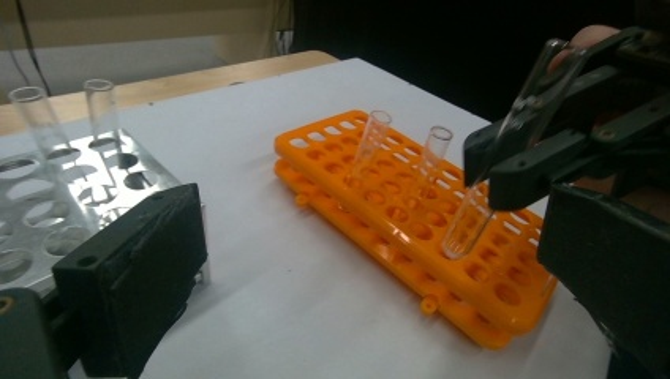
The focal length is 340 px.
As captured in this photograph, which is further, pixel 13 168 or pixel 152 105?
pixel 152 105

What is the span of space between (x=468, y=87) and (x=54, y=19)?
1459 mm

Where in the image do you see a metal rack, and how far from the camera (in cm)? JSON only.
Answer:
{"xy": [48, 190], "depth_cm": 18.4}

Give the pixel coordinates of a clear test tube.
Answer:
(474, 217)

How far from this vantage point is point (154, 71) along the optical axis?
1930mm

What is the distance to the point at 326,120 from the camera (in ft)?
1.142

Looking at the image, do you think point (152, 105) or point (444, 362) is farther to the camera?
point (152, 105)

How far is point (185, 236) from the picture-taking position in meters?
0.079

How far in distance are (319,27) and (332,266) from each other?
138.0 cm

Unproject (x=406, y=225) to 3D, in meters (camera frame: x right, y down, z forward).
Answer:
(0.053, 0.026, 0.251)

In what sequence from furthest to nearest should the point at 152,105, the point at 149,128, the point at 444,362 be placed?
the point at 152,105 > the point at 149,128 > the point at 444,362

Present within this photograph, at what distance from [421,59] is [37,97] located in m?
1.231

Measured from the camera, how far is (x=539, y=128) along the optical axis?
0.131 meters

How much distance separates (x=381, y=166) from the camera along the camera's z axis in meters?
0.314

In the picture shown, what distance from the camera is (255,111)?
0.437 meters

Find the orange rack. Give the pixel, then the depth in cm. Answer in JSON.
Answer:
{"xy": [411, 229], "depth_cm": 25.4}

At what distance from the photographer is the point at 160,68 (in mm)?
1978

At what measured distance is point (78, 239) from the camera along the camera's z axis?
16.4 cm

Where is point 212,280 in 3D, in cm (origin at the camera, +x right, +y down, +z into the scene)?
(-8.7, 6.5, 24.4)

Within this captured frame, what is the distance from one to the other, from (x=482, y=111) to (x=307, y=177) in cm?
101.2
